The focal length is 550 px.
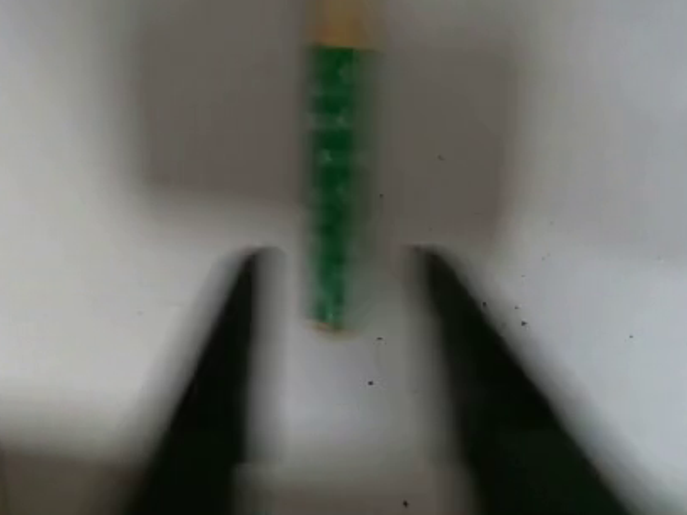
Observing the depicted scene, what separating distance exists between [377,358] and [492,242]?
1.86 inches

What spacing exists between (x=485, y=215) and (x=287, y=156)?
0.055 meters

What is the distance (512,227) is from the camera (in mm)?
152

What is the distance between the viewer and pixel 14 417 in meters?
0.180

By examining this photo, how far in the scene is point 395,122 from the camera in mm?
144

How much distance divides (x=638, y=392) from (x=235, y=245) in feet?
0.409

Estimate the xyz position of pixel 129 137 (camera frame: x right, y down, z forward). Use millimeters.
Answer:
(-59, -33, 148)

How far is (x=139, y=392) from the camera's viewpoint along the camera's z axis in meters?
0.176

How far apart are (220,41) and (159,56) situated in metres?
0.017

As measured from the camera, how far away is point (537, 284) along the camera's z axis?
0.515 ft

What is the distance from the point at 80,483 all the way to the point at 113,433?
2.7 centimetres

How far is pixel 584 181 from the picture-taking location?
147 millimetres

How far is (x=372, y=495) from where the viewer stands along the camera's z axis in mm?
181

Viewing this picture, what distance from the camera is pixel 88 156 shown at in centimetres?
15.1

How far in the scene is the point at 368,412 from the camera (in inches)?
6.74

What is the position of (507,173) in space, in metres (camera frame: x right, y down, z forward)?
(0.042, -0.022, 0.147)

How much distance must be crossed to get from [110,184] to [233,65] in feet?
0.161

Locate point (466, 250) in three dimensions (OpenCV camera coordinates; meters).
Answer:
(0.033, -0.002, 0.153)
